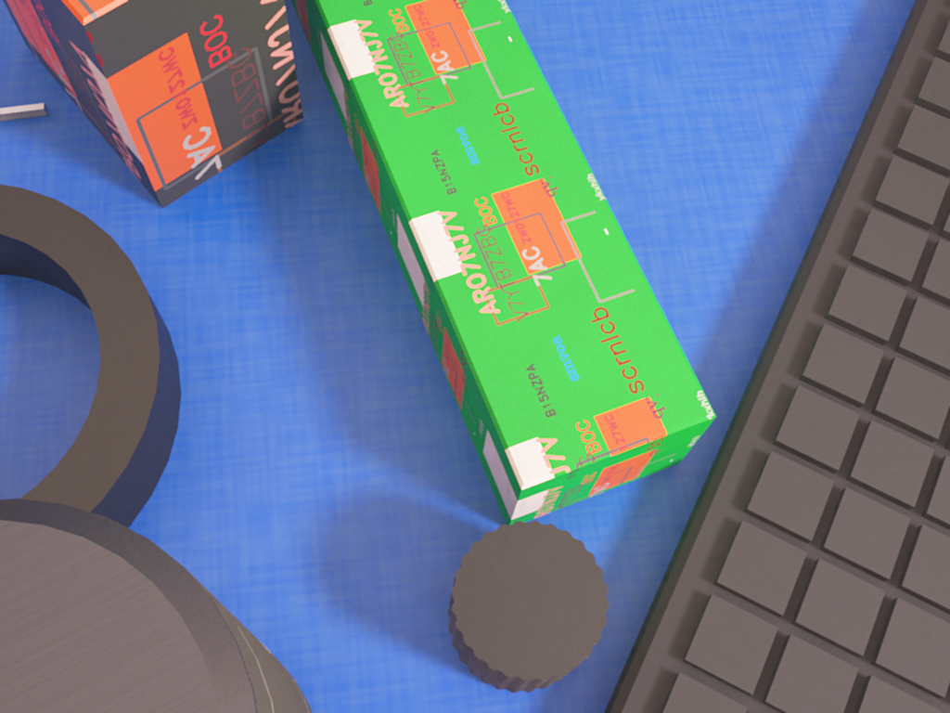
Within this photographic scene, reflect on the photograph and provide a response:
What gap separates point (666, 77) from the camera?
30.9cm

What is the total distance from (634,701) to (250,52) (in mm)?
178

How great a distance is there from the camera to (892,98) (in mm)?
293

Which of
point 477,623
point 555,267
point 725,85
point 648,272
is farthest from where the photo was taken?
point 725,85

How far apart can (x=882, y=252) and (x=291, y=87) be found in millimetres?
162

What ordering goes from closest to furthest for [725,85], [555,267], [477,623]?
[477,623] < [555,267] < [725,85]

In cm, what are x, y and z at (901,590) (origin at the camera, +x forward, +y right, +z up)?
(23.8, 9.8, -5.4)

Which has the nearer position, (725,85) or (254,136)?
(254,136)

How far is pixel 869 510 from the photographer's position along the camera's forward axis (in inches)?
9.53

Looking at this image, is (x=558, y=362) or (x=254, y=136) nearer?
(x=558, y=362)

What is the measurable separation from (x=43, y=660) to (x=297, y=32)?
222mm

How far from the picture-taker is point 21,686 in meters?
0.130

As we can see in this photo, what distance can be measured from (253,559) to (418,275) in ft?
0.259

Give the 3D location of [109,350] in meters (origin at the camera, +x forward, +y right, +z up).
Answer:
(0.240, -0.085, 0.001)

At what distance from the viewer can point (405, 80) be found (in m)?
0.259

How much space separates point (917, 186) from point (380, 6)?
5.91 inches

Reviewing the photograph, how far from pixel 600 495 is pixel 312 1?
0.488 feet

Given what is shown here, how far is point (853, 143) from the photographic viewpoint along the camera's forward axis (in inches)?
11.69

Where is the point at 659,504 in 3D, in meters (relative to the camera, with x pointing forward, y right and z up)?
(0.257, 0.046, -0.037)

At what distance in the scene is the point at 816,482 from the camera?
0.244m

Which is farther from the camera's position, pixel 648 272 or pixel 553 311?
pixel 648 272

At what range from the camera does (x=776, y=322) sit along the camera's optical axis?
27.1cm

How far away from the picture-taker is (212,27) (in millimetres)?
241
